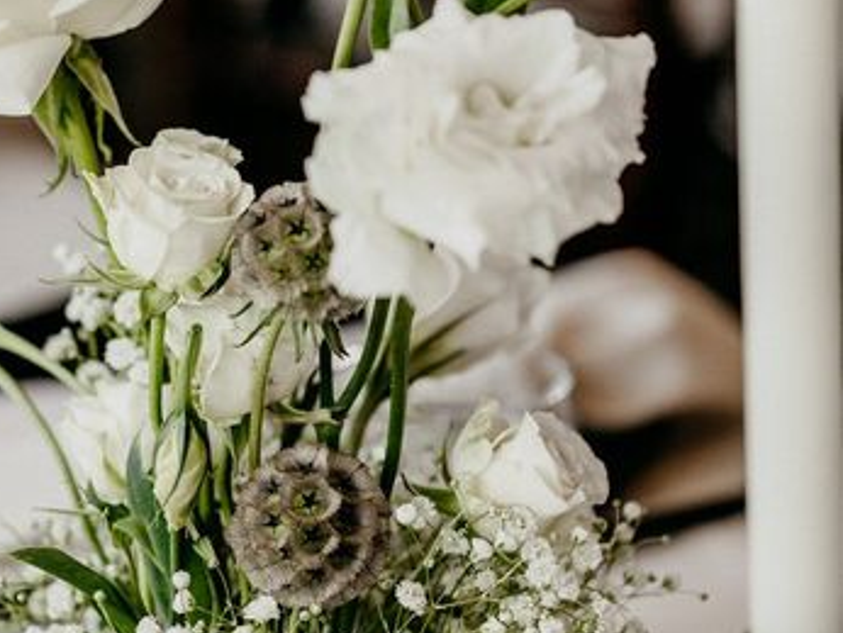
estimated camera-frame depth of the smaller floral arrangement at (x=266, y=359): 0.823 metres.
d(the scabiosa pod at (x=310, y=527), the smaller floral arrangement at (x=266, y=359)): 0.042 metres.
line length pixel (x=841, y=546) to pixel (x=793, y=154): 0.085 metres.
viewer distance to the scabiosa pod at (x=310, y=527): 0.818 metres.
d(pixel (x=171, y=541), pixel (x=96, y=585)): 0.036 metres.
